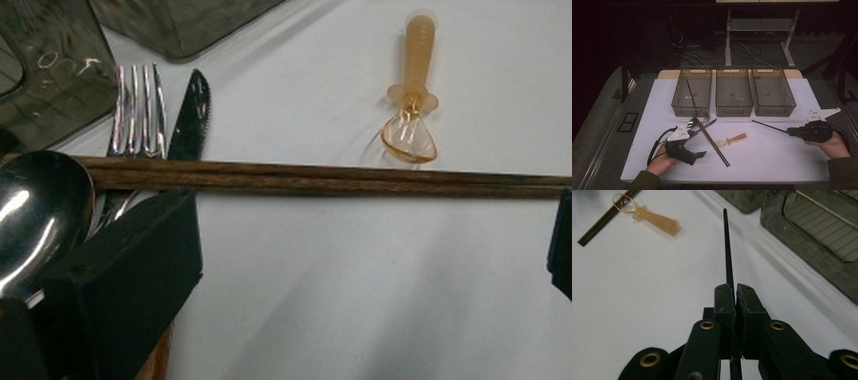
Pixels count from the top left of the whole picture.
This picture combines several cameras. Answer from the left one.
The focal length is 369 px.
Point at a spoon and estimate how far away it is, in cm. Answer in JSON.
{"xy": [29, 210], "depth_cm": 12.4}
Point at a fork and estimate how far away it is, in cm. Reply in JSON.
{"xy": [136, 108], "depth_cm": 17.6}
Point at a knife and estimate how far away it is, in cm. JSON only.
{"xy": [190, 115], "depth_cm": 17.8}
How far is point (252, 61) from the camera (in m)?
0.21
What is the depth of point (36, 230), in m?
0.12
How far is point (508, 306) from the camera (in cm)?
13.7
